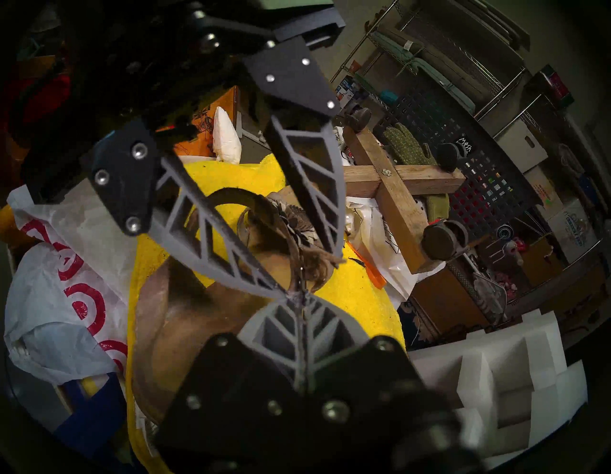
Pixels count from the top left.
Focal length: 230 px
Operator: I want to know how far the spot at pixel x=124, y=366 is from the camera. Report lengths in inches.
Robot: 5.3in.
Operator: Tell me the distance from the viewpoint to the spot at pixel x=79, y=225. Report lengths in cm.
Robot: 15.4cm.
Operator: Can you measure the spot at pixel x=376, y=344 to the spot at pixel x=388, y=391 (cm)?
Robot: 1.8cm.
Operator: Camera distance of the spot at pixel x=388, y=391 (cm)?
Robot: 5.3cm.
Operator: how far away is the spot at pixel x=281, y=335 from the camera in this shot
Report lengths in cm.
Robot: 7.8cm.
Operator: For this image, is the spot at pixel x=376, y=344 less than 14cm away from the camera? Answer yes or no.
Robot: Yes.
